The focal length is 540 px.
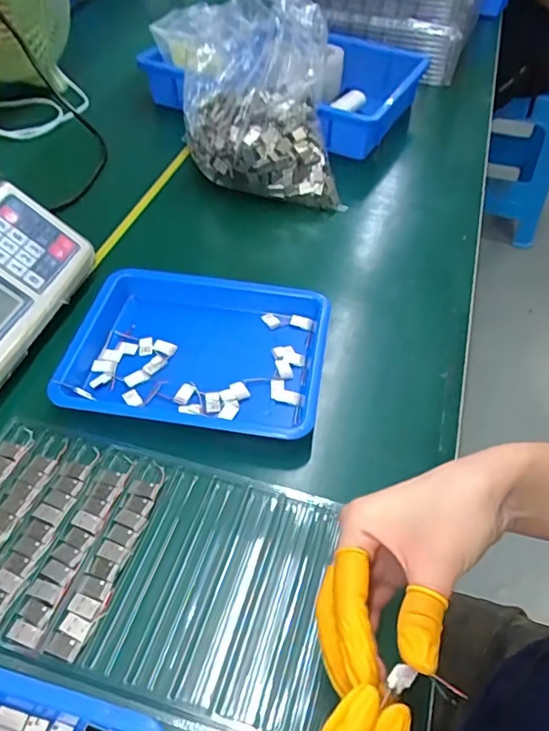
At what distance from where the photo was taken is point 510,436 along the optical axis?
1973 millimetres

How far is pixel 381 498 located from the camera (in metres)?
0.276

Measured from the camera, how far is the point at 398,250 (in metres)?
0.603

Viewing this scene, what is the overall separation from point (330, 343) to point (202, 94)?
1.163 ft

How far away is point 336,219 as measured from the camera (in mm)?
664

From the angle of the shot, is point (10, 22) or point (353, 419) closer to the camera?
point (353, 419)

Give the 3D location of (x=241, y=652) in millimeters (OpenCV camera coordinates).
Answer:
(-21, 183, 333)

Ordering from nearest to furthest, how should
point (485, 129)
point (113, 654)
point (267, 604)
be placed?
point (113, 654) → point (267, 604) → point (485, 129)

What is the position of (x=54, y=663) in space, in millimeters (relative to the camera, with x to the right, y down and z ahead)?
(-133, 181, 318)

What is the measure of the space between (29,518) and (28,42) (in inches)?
27.08

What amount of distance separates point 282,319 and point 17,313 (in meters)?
0.237

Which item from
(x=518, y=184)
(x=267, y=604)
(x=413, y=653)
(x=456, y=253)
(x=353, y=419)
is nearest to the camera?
(x=413, y=653)

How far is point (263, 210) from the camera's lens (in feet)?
2.194

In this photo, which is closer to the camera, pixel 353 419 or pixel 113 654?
pixel 113 654

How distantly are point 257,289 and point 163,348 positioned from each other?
0.108 meters

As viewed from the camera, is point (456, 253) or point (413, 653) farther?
point (456, 253)

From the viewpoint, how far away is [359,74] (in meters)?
0.850

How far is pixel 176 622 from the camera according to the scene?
342 millimetres

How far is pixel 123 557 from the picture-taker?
362mm

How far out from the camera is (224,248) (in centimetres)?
69.5

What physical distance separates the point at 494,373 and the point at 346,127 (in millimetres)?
1411

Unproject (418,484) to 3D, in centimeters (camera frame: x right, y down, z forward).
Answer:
(7.6, 6.3, 27.8)

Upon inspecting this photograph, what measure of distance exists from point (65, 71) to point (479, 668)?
951 mm
